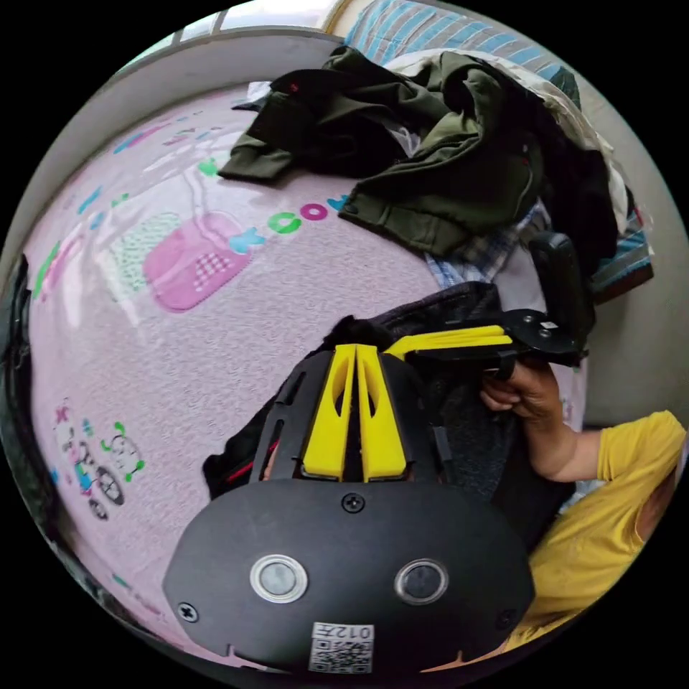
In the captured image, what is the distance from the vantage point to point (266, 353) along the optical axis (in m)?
0.161

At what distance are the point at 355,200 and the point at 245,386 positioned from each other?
0.803ft

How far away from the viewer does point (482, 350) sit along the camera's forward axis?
13.2 cm

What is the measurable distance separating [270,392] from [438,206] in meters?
0.272

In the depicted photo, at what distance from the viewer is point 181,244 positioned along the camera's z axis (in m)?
0.155

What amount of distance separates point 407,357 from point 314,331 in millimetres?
82

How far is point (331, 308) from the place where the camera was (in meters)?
0.184

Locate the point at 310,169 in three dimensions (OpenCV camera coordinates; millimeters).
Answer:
(-55, -266, 224)

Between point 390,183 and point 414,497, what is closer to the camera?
point 414,497

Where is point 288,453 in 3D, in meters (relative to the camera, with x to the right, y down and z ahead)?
(-0.021, 0.036, 0.064)

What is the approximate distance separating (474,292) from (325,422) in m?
0.228

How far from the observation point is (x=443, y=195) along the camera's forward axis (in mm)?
183

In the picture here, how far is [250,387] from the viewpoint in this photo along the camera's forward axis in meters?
0.152

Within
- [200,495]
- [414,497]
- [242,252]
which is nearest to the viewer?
[414,497]

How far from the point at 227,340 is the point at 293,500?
14.7 centimetres

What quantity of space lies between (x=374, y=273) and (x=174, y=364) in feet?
0.703

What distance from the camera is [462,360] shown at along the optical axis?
136mm

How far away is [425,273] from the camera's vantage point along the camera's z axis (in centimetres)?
22.7

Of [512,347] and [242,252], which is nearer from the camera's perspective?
[512,347]

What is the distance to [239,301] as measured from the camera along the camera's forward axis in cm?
16.3

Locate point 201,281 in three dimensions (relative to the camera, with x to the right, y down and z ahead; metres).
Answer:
(-0.140, -0.065, 0.157)

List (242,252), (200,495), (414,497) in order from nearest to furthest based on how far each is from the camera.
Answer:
(414,497) → (200,495) → (242,252)

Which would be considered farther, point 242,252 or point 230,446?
point 242,252
